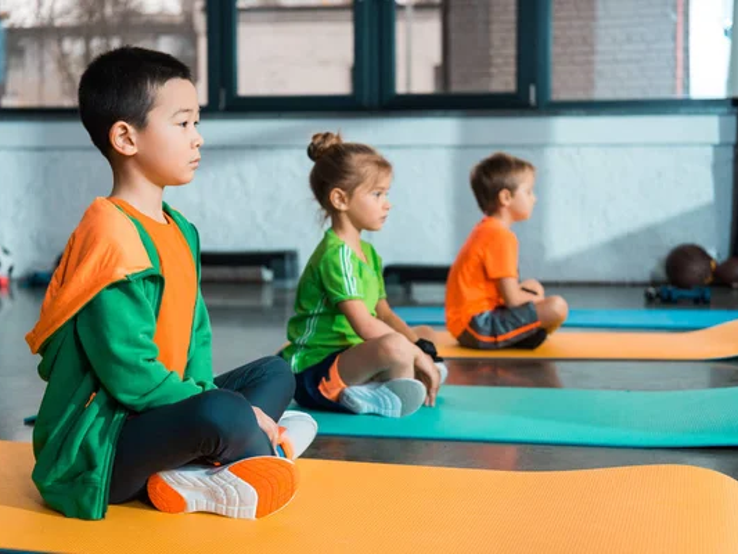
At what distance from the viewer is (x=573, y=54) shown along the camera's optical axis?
223 inches

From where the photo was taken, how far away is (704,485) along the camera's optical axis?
1662 millimetres

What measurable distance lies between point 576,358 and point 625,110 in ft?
9.22

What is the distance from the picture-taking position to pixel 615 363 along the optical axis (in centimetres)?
308

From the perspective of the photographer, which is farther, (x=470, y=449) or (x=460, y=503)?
(x=470, y=449)

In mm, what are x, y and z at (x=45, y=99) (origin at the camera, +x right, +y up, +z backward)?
(-1925, 1057, -6118)

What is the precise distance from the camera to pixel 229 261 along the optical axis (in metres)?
5.79

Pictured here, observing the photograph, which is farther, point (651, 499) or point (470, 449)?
point (470, 449)

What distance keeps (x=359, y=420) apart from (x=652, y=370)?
1.08 meters

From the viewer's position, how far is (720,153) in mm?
5606

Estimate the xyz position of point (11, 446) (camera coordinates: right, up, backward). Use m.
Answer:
(-0.69, -0.33, -1.98)

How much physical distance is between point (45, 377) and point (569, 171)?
4.52 metres

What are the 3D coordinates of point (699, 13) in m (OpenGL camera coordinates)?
(1.79, 1.43, -5.53)

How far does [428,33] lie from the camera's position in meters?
5.74

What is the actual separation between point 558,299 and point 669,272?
2.33 meters

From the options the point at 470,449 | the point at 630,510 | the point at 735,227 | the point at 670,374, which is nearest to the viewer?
the point at 630,510

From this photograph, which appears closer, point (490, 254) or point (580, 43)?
point (490, 254)

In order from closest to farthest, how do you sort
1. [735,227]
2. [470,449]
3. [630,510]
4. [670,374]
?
[630,510] → [470,449] → [670,374] → [735,227]

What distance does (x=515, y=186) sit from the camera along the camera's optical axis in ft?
10.9

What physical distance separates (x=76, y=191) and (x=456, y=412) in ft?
14.1

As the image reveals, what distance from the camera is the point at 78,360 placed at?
1517mm

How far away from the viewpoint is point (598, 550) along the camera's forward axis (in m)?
1.38

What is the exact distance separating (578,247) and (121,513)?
4513 mm
